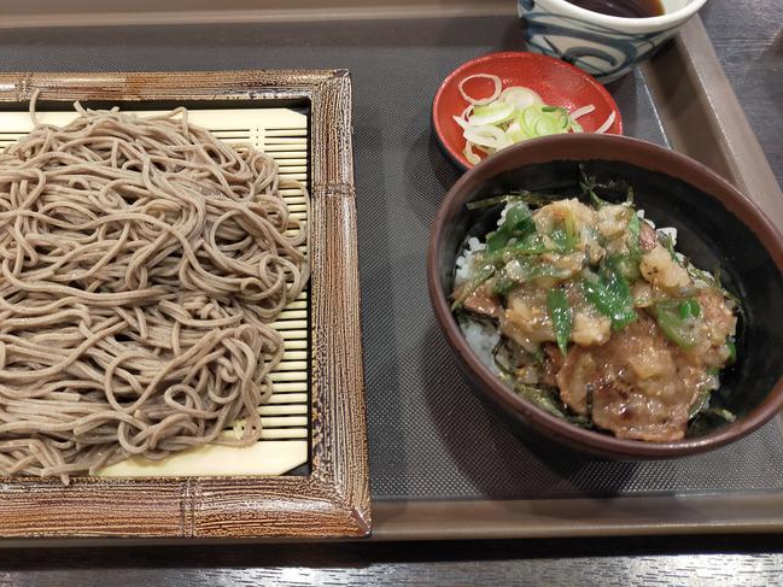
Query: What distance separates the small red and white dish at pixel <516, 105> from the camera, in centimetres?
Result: 38.0 centimetres
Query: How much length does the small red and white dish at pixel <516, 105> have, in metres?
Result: 0.079 metres
